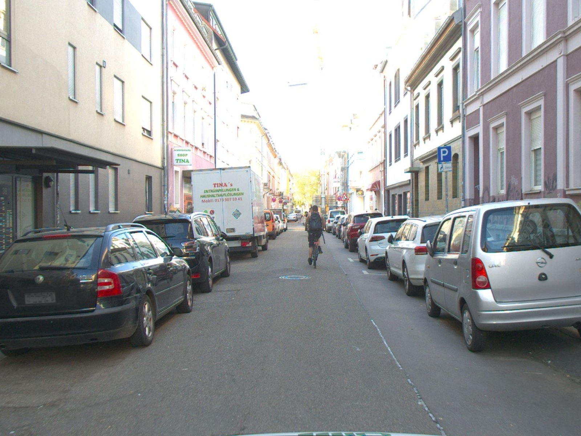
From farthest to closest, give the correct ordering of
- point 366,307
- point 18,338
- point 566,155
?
point 566,155 → point 366,307 → point 18,338

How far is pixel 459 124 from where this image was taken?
21681 millimetres

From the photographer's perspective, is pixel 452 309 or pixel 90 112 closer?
pixel 452 309

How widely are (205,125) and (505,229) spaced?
101 feet

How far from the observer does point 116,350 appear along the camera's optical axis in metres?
6.89

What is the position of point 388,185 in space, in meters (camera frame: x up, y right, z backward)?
(2.11, 6.73, -39.97)

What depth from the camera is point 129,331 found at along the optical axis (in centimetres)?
672

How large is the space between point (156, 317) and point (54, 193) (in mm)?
8260

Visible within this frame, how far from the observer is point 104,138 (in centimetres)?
1828

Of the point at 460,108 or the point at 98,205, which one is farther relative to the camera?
the point at 460,108

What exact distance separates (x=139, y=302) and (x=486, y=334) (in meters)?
4.03

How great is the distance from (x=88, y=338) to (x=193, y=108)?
26.9m

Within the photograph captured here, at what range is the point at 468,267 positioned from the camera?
6837mm

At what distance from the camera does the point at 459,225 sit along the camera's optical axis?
7149 millimetres

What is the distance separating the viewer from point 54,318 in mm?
6293

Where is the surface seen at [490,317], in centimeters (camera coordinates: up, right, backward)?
(-105, 222, -641)

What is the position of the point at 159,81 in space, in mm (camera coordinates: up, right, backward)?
(5519, -5516, -25043)

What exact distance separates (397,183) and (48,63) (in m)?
25.2

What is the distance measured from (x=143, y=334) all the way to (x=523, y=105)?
11.9 m

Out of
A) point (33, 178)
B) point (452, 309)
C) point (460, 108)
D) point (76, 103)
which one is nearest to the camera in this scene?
point (452, 309)

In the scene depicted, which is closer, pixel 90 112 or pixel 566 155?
pixel 566 155

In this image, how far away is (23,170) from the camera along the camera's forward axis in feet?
42.7

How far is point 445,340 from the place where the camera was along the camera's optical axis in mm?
7080
